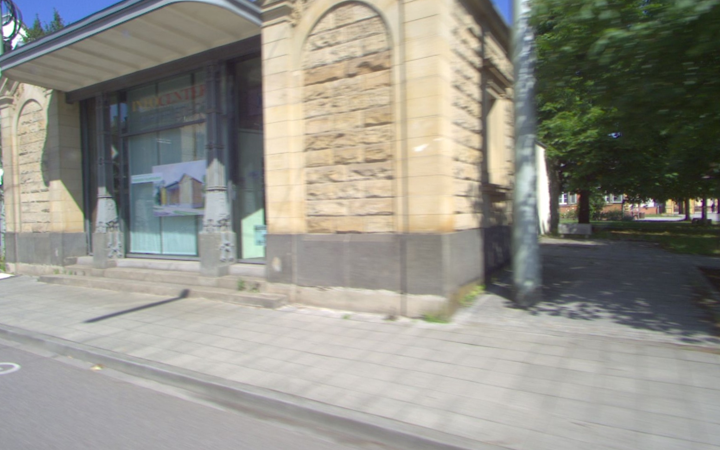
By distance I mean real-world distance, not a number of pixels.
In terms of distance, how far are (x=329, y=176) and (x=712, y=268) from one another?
24.3 feet

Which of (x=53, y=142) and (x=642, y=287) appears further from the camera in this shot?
(x=53, y=142)

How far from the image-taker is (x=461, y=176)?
8666 millimetres

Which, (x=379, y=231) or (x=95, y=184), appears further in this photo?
(x=95, y=184)

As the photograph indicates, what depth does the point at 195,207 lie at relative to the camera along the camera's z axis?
8.14m

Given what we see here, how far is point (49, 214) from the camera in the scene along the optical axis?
10621 mm

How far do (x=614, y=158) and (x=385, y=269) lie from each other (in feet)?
46.7

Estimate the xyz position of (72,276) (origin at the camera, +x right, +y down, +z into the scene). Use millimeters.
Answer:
(-6099, 1047, 9585)

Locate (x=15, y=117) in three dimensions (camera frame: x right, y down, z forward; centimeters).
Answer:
(-881, -265, 1153)

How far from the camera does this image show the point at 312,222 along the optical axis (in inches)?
266

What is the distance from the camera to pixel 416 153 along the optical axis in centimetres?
639

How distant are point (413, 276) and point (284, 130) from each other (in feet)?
9.62

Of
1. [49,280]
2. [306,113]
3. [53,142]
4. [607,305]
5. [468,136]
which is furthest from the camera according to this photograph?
[53,142]

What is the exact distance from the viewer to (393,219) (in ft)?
19.6

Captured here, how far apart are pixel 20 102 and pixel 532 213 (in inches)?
680

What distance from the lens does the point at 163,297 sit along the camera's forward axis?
7.66m

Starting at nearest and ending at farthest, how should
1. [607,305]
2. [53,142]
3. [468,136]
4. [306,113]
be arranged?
1. [607,305]
2. [306,113]
3. [468,136]
4. [53,142]

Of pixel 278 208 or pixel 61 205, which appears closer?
pixel 278 208

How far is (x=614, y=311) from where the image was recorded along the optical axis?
5.77 m

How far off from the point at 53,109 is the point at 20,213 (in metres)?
2.91

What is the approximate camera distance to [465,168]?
339 inches

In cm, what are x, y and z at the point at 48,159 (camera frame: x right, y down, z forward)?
(-727, -147, 1054)

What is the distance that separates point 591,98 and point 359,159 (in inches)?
115
